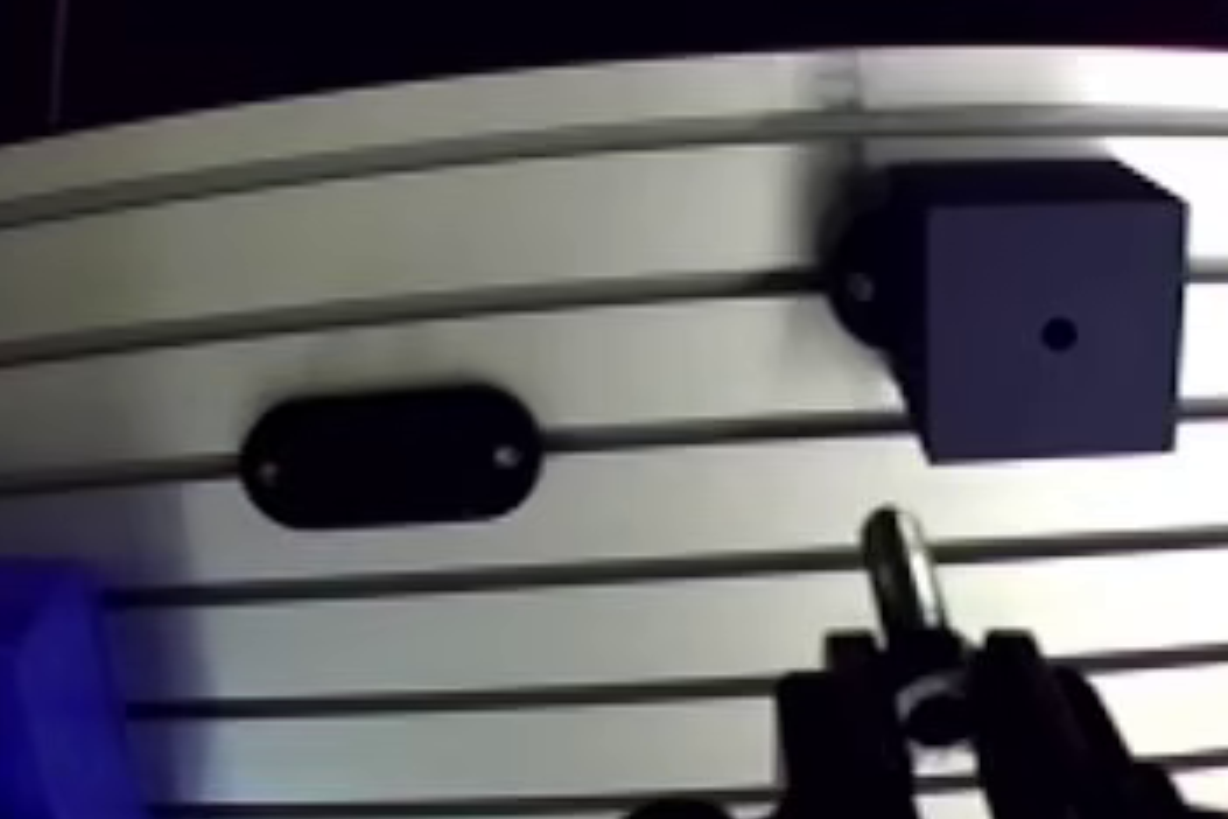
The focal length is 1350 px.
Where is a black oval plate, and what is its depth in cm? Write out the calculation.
Position in the image: (411, 453)
Endpoints: (385, 394), (394, 523)
Size in the image = sqrt((394 - 385)**2 + (523 - 394)**2) = 129 px
Actual size ~ 4.3 cm
Depth = focal length * actual size / size in the image = 1350 * 4.3 / 129 = 45.0 cm
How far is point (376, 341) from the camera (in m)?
0.432
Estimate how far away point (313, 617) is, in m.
0.478
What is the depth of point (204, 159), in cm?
40.2
